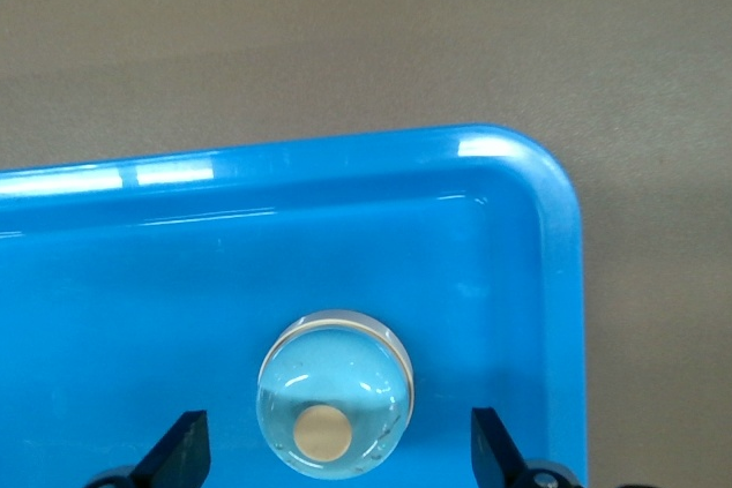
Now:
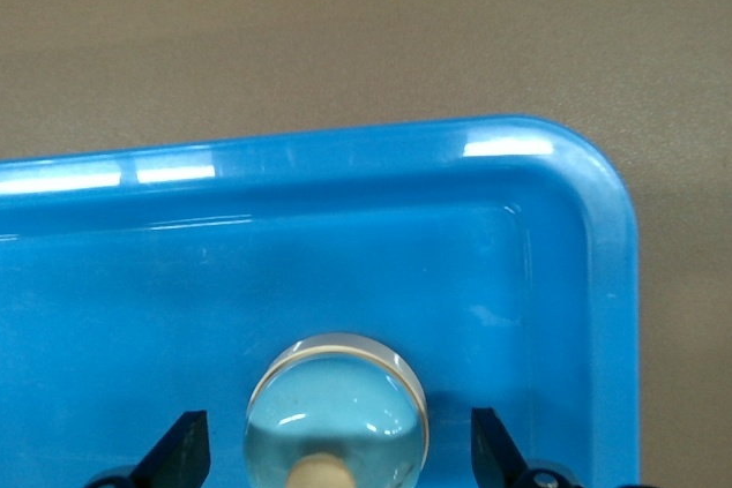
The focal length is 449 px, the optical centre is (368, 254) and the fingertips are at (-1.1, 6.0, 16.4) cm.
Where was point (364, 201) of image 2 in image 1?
[357, 195]
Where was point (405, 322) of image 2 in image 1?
[394, 300]
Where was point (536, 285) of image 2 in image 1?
[503, 267]
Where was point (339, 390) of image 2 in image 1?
[337, 356]
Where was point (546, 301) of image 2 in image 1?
[511, 280]
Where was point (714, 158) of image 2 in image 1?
[652, 156]
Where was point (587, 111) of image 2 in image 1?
[545, 117]
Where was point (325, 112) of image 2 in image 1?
[322, 120]
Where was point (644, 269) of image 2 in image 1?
[595, 251]
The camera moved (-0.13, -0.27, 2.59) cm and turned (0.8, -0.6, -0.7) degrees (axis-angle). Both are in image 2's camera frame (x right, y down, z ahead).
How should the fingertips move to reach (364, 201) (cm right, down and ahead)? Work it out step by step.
Match in image 1: (357, 195)
Lens distortion: small
Without the rotation = (357, 195) rotated by (-0.8, 0.6, 0.7) degrees = (362, 201)
Shift in x = 362 - 364 = -2 px, too small to triangulate
Estimated depth ≈ 14.9 cm
Right of the camera = (x - centre x) * depth / focal length = (364 - 368) * 14.9 / 449 = -0.1 cm
Down from the camera = (y - centre y) * depth / focal length = (201 - 254) * 14.9 / 449 = -1.8 cm
From the fingertips = (right, down, depth) - fingertips = (-0.1, -1.8, 14.9) - (-1.1, 6.0, 16.4) = (1.0, -7.8, -1.5) cm
Between the fingers? no
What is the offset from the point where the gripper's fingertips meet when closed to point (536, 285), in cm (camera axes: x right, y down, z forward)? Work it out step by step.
Match in image 1: (503, 267)
Lens distortion: small
Without the rotation = (503, 267) rotated by (-0.8, 0.6, 0.7) degrees = (508, 275)
Shift in x = 508 - 536 = -28 px
Pixels from centre = 508 - 368 = 140 px
Depth = (focal length * move right - pixels from centre * move ahead) / shift = (449 * (-0.13) - 140 * 2.59) / (-28) = (-58.37 - 362.6) / (-28) = -420.97 / (-28) = 15.0 cm
Right of the camera = (x - centre x) * depth / focal length = (536 - 368) * 15.0 / 449 = 5.6 cm
Down from the camera = (y - centre y) * depth / focal length = (285 - 254) * 15.0 / 449 = 1.0 cm
From the fingertips = (right, down, depth) - fingertips = (5.6, 1.0, 15.0) - (-1.1, 6.0, 16.4) = (6.7, -5.0, -1.4) cm
Between the fingers? no
